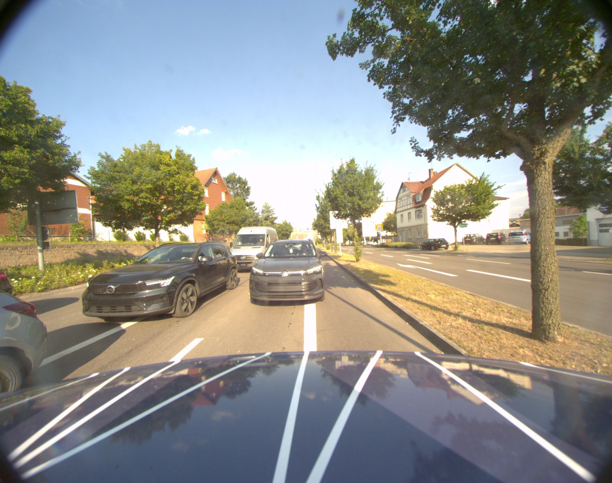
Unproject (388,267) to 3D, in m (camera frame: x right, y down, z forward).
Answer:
(4.67, 1.37, 12.27)

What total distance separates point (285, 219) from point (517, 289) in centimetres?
4711

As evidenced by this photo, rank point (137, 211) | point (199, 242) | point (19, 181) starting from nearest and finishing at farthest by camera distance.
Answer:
point (19, 181) → point (137, 211) → point (199, 242)

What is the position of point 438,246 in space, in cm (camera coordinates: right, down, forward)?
(1533, 26, 2516)

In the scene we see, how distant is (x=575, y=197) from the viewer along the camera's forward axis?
1192 centimetres

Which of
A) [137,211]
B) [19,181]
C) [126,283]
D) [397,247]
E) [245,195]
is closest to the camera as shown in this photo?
[126,283]

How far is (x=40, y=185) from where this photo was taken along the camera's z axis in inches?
327

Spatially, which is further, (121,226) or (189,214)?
(189,214)

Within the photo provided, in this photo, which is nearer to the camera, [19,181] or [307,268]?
[307,268]

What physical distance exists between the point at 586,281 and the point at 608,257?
956 cm

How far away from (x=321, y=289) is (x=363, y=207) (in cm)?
768

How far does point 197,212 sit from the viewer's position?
52.6 feet

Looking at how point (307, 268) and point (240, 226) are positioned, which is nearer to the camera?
point (307, 268)

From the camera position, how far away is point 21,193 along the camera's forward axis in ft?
25.8

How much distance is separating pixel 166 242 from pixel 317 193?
19.2 m

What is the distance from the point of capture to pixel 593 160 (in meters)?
11.2

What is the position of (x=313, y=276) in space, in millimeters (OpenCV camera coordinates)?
(137, 744, 4859)

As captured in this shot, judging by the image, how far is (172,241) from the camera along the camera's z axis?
2831cm

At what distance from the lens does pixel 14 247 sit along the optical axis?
46.0 ft

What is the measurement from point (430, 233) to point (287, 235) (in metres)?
29.4

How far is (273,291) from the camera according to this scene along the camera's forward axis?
4875 millimetres

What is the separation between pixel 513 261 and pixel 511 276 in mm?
6610

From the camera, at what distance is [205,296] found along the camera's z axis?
5478 mm
